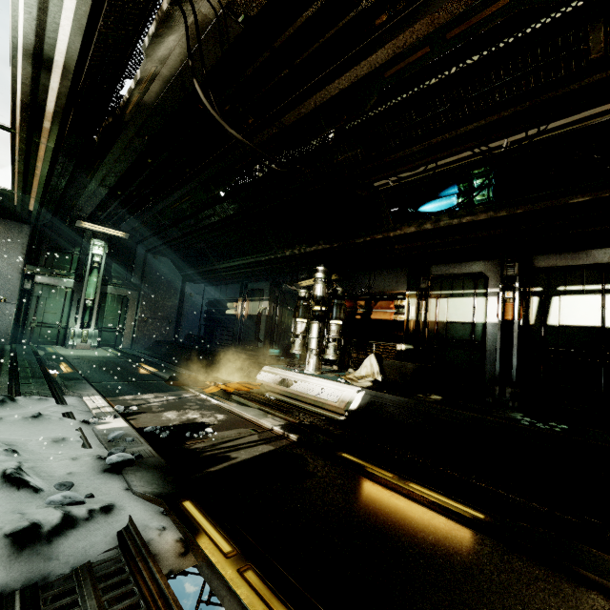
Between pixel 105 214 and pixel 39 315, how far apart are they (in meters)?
4.19

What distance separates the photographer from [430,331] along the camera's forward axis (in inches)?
257

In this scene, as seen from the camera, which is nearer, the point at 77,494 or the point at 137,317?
the point at 77,494

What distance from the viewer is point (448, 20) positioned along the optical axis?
3.21m

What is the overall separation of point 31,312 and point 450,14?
13414mm

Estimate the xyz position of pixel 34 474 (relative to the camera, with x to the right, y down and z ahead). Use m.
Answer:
(-1.83, 1.15, 2.06)

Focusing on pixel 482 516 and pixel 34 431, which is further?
pixel 34 431

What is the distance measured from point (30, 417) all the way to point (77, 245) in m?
10.3

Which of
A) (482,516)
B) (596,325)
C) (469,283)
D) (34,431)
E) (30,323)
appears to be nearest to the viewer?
(482,516)

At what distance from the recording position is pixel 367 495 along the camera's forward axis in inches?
100.0

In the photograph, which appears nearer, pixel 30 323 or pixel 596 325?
pixel 596 325

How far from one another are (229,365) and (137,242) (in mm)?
7600

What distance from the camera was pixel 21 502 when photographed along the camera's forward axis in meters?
1.72

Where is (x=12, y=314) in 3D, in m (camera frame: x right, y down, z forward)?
(-9.63, 0.30, 10.05)

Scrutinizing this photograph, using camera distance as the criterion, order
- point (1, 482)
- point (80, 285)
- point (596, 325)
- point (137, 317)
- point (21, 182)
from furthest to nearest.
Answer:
point (137, 317), point (80, 285), point (21, 182), point (596, 325), point (1, 482)

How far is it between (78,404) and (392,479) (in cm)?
419

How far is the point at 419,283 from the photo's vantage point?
685 cm

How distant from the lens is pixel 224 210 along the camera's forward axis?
776 centimetres

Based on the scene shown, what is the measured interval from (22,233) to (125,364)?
6397 mm

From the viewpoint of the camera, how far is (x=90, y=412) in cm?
397

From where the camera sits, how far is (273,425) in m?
4.03

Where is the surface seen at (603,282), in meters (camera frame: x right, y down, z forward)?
(4.60, -0.35, 4.70)

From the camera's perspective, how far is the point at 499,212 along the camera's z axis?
4.75 m
